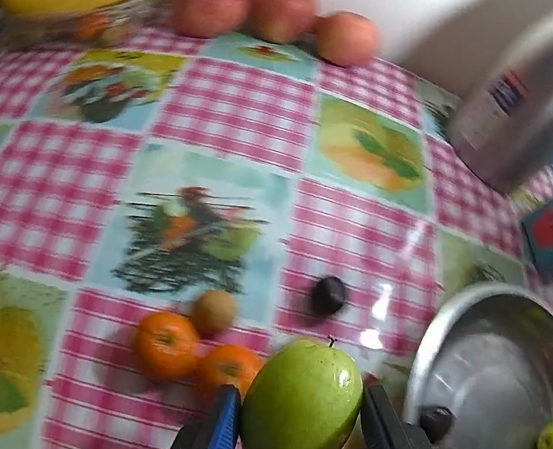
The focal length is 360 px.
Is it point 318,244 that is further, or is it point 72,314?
point 318,244

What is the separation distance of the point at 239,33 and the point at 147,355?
361 millimetres

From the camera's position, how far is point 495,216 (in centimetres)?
32.3

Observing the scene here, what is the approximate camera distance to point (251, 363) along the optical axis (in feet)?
0.553

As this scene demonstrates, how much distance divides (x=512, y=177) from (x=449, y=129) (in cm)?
8.8

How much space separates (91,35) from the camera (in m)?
0.302

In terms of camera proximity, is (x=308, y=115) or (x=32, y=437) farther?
(x=308, y=115)

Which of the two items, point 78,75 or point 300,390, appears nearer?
point 300,390

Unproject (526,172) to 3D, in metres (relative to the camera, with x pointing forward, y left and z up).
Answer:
(0.323, -0.271, 0.073)

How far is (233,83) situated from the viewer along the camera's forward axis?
0.314m

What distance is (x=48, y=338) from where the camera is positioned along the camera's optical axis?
17.1 centimetres

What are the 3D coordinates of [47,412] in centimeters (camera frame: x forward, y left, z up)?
(14.9, 13.2, -9.6)

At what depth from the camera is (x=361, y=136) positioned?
0.318 m

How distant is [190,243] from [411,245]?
6.60 inches

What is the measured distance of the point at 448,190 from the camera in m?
0.317

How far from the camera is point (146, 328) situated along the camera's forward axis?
0.165 meters

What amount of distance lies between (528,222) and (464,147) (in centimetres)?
10.8
